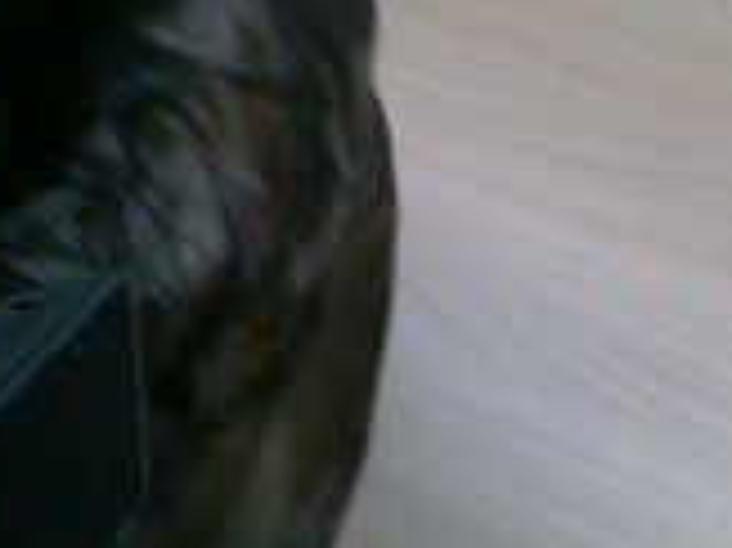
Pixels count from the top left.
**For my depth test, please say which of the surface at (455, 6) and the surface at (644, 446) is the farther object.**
surface at (455, 6)

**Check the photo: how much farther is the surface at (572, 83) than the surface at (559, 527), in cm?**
13.3

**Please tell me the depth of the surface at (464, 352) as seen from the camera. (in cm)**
36.1

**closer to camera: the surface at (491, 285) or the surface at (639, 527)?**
surface at (639, 527)

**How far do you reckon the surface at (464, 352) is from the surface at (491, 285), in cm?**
3.2

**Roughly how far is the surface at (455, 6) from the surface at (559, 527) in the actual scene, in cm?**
28.9

